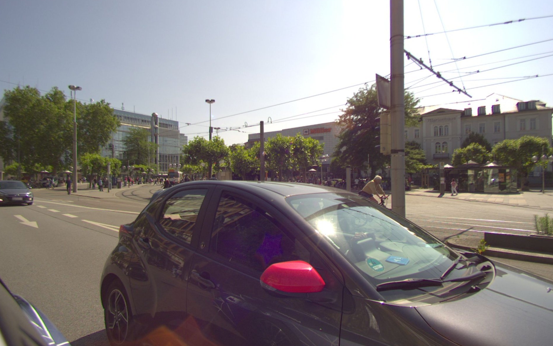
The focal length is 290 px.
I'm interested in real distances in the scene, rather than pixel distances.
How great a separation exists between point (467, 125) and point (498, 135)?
18.4 ft

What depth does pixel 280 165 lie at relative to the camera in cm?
2370

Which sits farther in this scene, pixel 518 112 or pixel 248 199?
pixel 518 112

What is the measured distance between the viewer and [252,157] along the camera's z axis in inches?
1039

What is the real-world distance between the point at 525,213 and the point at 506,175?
2256 centimetres

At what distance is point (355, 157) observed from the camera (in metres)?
43.7

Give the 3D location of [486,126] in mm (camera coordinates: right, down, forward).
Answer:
(42145, -9123, 59534)

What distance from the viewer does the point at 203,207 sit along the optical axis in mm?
16495

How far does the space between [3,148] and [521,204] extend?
7391 centimetres

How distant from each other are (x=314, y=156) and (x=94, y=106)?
51.1 meters

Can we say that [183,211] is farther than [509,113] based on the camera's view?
No

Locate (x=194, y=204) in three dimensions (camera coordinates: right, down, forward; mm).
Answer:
(-5337, 2007, 18967)

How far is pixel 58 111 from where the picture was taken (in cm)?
4908

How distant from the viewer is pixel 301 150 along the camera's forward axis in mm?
23794

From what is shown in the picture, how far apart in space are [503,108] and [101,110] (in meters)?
77.6

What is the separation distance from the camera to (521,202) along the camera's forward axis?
62.6ft

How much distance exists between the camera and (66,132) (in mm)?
50287

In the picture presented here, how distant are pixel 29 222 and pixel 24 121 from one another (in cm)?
5572

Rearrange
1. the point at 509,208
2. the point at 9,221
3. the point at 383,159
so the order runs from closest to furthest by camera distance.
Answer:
the point at 9,221 < the point at 509,208 < the point at 383,159

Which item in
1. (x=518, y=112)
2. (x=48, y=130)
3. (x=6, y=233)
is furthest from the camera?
(x=518, y=112)

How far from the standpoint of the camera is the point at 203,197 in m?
25.1

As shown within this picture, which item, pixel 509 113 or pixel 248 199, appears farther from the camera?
pixel 509 113

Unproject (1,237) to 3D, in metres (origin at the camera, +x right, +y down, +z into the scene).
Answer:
(-6.83, 1.56, 7.17)
